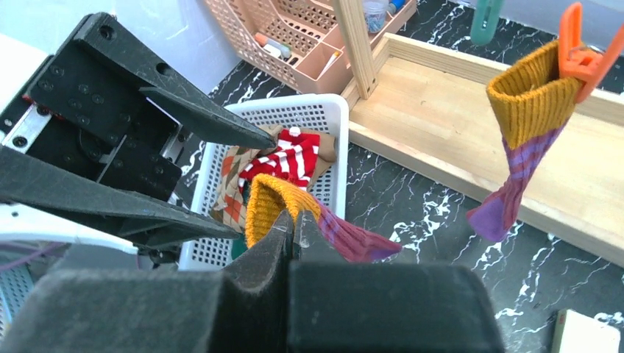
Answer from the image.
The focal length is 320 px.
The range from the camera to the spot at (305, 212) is 0.138 metres.
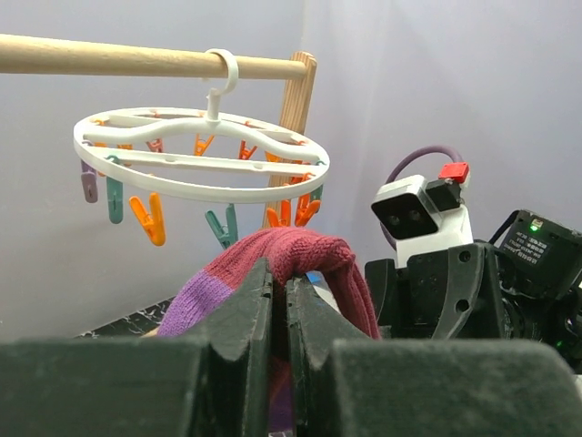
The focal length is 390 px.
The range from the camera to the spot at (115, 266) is 0.829 metres.
